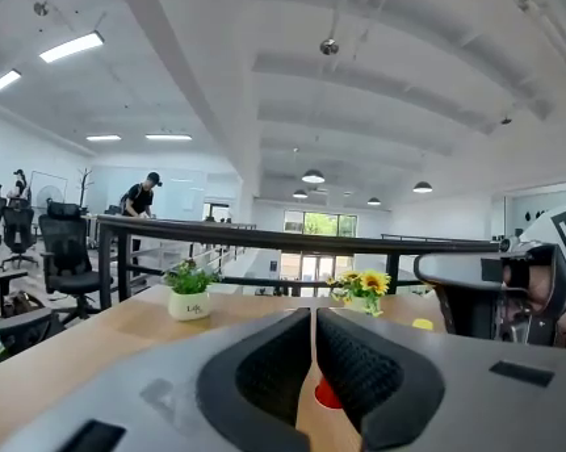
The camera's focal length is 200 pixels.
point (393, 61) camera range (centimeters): 219
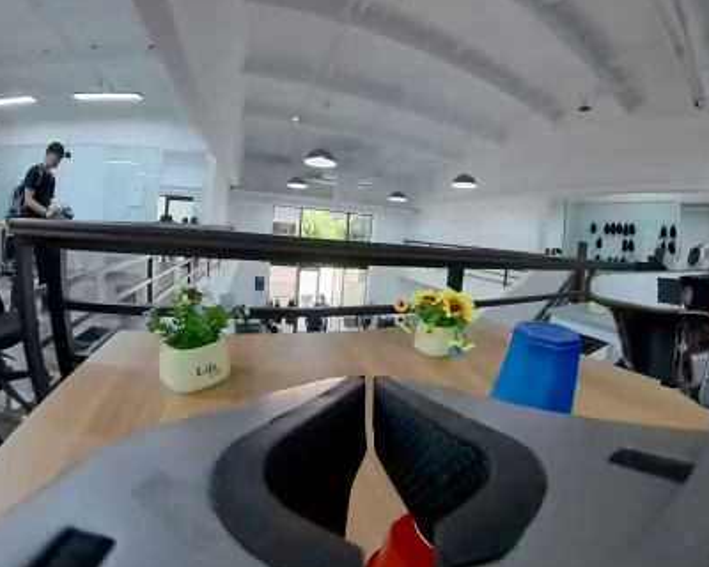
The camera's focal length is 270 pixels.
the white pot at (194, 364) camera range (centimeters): 41
